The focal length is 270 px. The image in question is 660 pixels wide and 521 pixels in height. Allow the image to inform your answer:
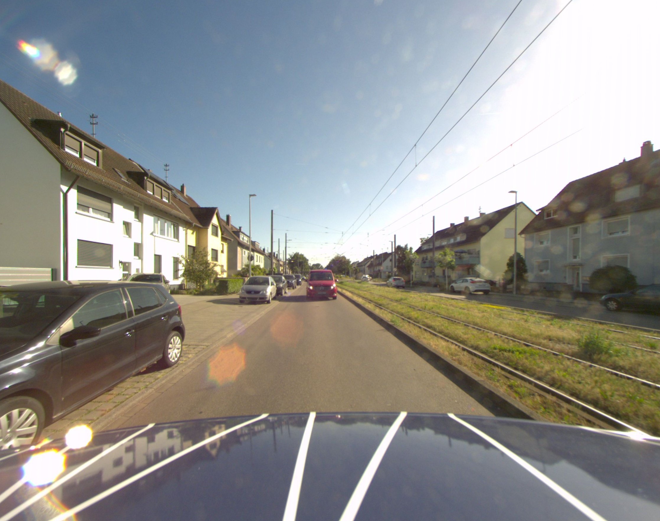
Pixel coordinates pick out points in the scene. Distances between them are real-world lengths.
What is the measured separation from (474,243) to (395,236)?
1766cm

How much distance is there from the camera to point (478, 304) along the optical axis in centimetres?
1454

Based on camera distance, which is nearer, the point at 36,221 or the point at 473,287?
the point at 36,221

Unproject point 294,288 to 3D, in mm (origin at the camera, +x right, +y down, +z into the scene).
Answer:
(-4146, 3281, 30176)

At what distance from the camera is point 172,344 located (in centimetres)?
427

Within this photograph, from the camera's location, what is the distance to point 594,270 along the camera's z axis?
23423mm

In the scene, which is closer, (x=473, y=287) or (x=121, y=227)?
(x=121, y=227)

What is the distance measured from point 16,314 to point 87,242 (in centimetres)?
1443

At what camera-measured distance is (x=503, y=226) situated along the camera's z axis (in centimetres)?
3903

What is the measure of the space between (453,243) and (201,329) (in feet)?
149

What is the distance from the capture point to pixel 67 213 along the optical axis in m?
12.3

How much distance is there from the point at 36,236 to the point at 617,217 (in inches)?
1451

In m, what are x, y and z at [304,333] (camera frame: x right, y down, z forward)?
(-0.77, 2.10, 7.58)

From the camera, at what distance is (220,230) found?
30169 millimetres

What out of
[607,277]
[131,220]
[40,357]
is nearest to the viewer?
[40,357]

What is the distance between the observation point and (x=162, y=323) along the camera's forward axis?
13.3 feet

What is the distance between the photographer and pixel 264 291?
13652 millimetres

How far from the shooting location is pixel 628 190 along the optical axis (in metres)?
22.3

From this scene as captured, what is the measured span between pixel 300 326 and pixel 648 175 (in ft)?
94.1

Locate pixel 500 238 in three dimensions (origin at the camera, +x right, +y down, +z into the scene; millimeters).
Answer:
(23296, -2926, 38965)

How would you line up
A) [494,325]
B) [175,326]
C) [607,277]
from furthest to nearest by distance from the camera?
[607,277] > [494,325] > [175,326]

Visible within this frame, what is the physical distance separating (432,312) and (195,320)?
9270 mm

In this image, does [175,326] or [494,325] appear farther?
[494,325]
